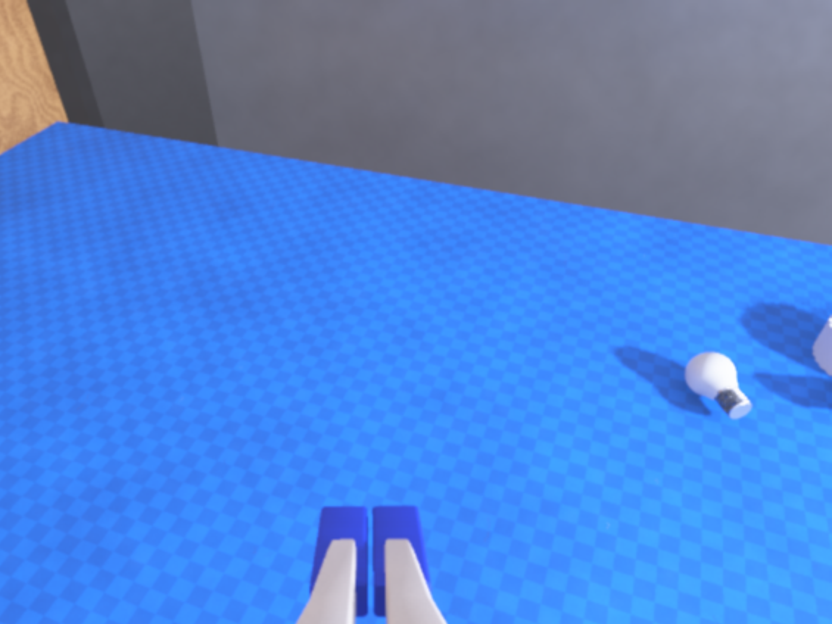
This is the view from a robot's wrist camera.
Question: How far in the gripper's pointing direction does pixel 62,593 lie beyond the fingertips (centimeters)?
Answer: Pixel 62,593 is 9.7 centimeters ahead.

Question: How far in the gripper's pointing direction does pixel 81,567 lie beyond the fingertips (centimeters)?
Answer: Pixel 81,567 is 10.7 centimeters ahead.

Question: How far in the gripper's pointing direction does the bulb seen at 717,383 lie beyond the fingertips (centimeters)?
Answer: The bulb seen at 717,383 is 17.1 centimeters ahead.

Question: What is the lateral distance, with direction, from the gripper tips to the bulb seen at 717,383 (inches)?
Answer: I'd say 6.9 inches to the right.

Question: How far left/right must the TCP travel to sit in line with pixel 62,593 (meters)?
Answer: 0.127 meters to the left, roughly.

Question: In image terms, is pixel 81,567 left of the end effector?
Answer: Yes.

